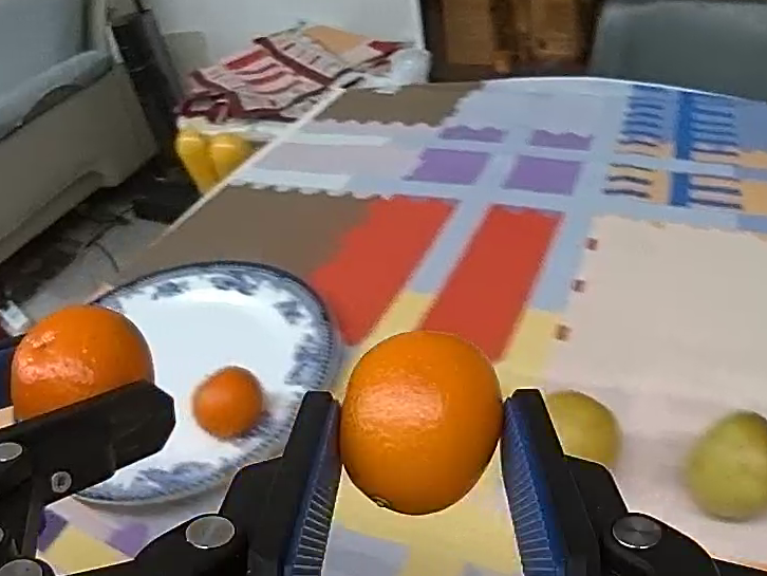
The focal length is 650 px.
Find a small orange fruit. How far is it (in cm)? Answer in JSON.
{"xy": [419, 414], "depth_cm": 10.8}
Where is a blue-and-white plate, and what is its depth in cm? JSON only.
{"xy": [213, 315], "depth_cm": 43.6}
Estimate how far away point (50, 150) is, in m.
1.795
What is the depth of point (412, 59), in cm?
139.1
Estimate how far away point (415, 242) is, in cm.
49.3
